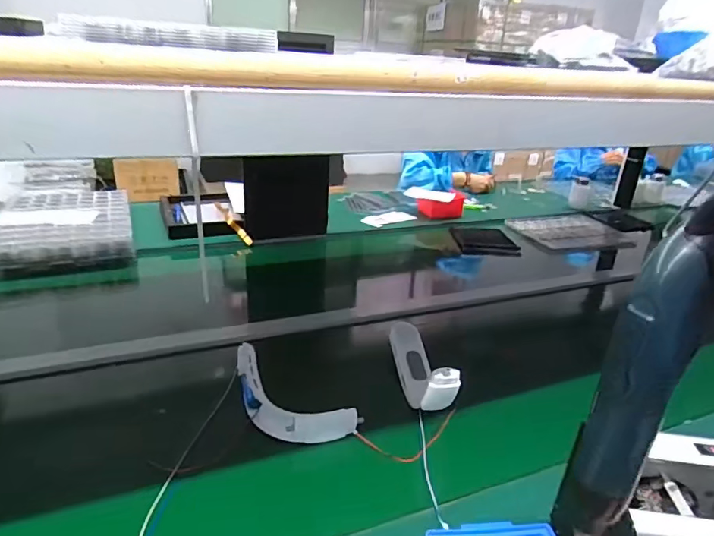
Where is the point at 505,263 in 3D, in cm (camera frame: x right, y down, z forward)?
(42.5, -1.2, 138.2)

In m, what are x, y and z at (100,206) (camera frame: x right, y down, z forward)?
(-0.690, -0.166, 1.294)

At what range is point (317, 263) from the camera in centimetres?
134.3

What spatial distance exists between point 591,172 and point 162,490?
8.336ft

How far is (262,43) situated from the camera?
717 millimetres

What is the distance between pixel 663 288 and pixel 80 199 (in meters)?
1.439

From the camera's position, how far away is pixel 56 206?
1.285 meters

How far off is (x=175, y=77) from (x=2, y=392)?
1.249 metres

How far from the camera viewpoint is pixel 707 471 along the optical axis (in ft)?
1.499

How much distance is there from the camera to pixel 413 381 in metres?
0.748

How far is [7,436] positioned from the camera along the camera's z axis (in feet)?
3.884

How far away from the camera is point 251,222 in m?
1.266

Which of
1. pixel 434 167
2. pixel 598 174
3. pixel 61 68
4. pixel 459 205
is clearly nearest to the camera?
pixel 61 68

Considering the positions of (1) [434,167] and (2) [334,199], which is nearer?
(2) [334,199]

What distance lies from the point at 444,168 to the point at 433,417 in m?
1.412

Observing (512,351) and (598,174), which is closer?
(512,351)

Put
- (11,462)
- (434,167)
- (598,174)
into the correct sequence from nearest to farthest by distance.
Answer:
(11,462) < (434,167) < (598,174)

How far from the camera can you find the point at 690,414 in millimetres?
759

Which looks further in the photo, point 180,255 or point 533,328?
point 180,255

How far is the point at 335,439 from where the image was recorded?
0.643 metres

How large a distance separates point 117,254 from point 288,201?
0.430 meters

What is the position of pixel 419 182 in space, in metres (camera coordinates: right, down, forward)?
(0.253, -0.347, 1.964)

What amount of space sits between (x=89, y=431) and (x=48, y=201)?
625 mm
